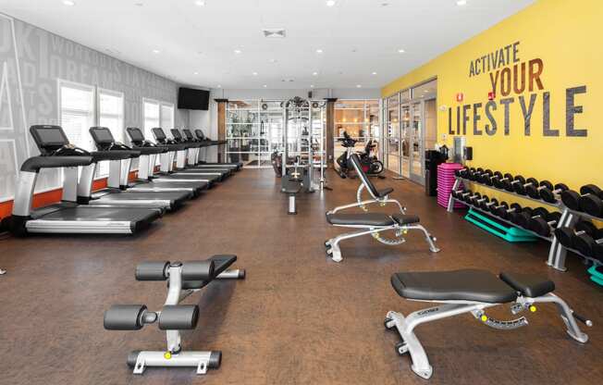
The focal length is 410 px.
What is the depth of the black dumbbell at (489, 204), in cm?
507.4
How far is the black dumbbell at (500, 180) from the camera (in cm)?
499.6
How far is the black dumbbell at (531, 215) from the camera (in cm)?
416.8
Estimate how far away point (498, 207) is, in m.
4.832
